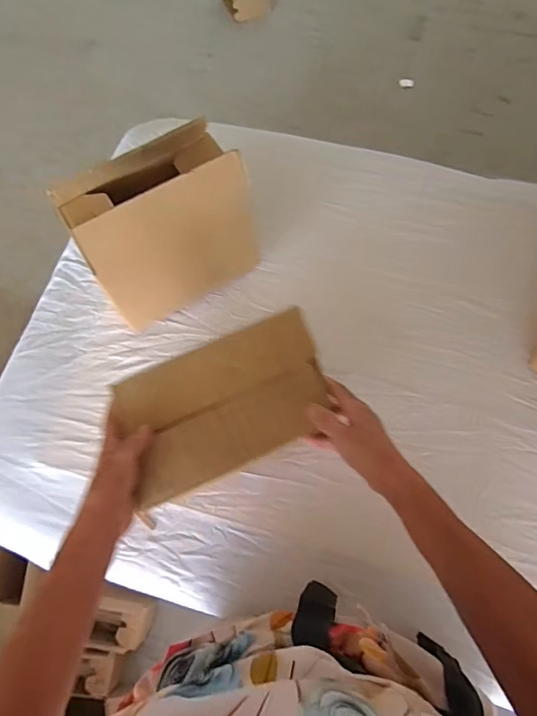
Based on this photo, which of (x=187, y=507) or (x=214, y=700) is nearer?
(x=214, y=700)

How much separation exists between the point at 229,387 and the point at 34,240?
4.686 feet

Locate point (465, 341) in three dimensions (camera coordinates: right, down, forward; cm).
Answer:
(30.0, -2.5, 71.8)

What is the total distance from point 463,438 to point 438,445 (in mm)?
37

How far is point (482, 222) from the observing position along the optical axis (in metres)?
0.78

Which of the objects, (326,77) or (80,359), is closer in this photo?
(80,359)

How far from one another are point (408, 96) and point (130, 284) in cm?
172.7

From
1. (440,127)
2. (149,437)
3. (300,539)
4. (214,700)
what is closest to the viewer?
(214,700)

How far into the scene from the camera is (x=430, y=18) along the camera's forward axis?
198.5cm

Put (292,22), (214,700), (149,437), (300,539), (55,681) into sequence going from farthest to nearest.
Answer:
(292,22) → (300,539) → (149,437) → (55,681) → (214,700)

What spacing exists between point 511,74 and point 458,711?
2.20m

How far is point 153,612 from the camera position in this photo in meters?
1.09

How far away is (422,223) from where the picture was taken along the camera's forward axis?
2.636 feet

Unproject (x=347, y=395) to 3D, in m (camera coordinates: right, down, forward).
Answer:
(0.081, 0.039, 0.482)

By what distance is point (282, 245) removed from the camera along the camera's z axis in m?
0.77

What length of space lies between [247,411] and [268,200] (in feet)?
1.26

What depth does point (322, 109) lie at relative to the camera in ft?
6.15

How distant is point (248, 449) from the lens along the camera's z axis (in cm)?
49.4

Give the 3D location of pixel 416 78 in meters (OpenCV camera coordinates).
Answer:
(0.602, -1.135, 1.907)

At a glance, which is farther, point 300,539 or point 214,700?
point 300,539

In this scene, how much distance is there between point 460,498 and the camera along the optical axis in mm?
656

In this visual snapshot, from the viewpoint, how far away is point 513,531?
0.63 m

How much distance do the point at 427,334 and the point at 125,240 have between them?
456 millimetres
